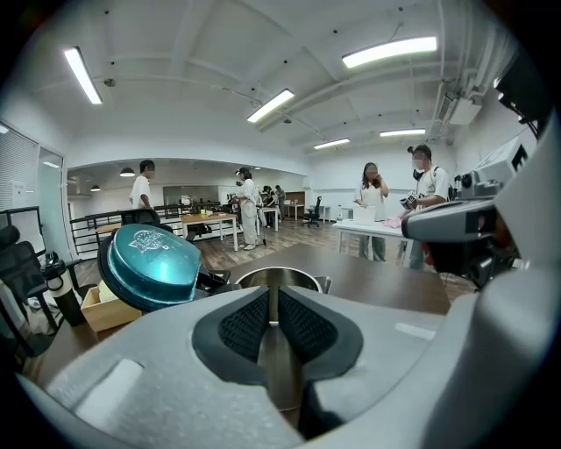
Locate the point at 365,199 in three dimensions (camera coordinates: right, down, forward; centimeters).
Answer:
(133.5, -34.6, 177.9)

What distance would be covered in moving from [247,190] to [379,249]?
2.507m

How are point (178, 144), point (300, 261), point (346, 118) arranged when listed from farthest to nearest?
1. point (346, 118)
2. point (178, 144)
3. point (300, 261)

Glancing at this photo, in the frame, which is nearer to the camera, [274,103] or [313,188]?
[274,103]

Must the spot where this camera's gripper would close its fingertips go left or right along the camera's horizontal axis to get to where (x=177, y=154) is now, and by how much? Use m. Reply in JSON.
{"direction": "left", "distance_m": 2.464}

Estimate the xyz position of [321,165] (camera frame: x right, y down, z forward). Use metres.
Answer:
(1.882, -2.489, 5.351)

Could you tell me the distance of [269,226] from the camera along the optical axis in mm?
4861

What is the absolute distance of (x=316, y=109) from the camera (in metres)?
2.865

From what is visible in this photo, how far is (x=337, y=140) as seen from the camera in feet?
11.571

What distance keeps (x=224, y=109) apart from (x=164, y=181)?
411.9 cm

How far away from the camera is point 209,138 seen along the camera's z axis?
9.919 feet

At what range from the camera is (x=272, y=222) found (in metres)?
4.820

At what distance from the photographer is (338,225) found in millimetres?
1452

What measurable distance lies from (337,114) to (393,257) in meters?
3.949

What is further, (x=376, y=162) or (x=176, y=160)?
(x=376, y=162)

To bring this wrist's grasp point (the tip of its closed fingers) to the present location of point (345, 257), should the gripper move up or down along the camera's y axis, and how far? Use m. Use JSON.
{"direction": "down", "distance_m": 0.128}

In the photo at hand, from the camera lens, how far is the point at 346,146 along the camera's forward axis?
170.71 inches

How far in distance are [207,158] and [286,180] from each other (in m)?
3.599

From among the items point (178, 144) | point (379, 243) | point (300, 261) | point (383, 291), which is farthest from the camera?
point (178, 144)

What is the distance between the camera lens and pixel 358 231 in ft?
4.285

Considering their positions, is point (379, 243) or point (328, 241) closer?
point (379, 243)

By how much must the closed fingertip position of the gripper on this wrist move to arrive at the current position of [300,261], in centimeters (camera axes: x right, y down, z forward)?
(10.0, 13.9, 51.2)

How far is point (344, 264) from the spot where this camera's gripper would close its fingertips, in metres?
0.558

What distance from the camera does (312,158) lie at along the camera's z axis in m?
5.528

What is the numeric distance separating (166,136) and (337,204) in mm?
6186

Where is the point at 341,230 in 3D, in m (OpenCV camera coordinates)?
(0.728, 0.091, 1.431)

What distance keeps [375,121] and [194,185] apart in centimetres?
725.9
